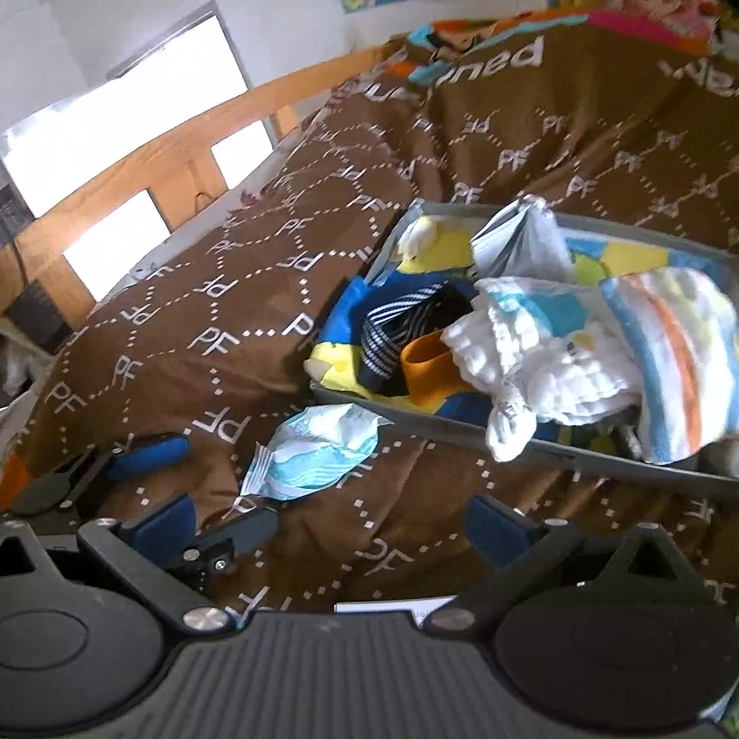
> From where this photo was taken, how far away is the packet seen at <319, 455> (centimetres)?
25.1 cm.
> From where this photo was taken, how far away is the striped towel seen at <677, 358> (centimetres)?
16.7 cm.
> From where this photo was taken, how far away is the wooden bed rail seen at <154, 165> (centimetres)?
46.9 cm.
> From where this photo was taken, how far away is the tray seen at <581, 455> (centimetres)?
21.0 cm.
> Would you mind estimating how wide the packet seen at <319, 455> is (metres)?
0.050 m.
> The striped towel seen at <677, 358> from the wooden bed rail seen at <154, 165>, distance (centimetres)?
59.2 cm.
